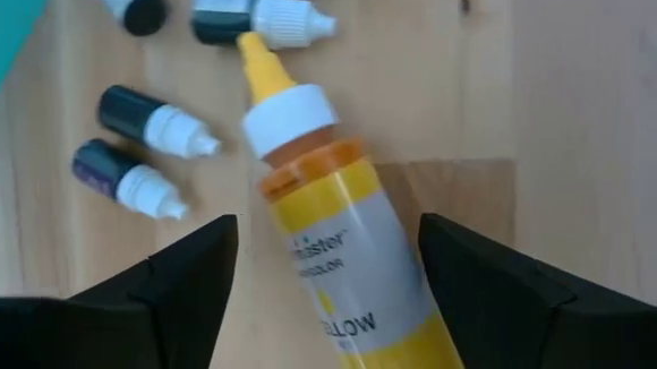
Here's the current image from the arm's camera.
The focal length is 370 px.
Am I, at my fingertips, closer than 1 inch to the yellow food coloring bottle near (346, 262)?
yes
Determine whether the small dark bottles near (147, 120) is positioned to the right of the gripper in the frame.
no
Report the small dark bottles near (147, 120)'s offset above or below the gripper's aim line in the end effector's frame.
up 2.7 centimeters
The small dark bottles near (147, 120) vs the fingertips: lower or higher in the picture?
higher
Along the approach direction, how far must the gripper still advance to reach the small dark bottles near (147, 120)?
about 3.2 centimeters
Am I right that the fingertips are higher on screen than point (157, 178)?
no
